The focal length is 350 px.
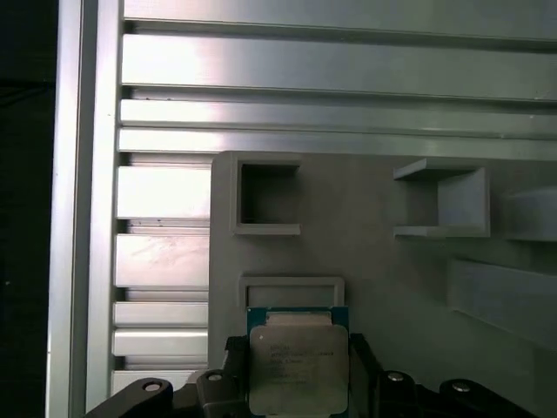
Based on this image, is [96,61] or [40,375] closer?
[96,61]

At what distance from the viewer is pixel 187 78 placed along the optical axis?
20.7 cm

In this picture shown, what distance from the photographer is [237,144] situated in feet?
0.682

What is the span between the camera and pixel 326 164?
204 mm

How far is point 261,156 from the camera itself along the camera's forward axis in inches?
6.52

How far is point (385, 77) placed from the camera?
214 millimetres

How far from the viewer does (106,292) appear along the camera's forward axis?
0.658 feet

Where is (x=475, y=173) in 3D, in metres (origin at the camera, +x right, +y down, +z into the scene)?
(0.100, -0.020, 0.172)

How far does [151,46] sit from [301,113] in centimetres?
9.9

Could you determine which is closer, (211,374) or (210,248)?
(211,374)

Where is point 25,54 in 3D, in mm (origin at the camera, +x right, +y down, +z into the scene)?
(-746, -470, 1014)

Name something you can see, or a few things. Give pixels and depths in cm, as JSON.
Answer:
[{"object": "grey fixture plate", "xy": [391, 279], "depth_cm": 20.3}, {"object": "cpu", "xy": [298, 370], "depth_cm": 14.6}]

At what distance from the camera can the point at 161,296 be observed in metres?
0.204

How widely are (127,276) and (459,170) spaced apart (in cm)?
19.1

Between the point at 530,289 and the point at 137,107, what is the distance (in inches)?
8.76

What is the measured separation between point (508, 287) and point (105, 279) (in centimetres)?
21.2

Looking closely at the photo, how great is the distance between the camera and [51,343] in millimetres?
197

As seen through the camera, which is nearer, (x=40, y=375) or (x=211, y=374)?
(x=211, y=374)
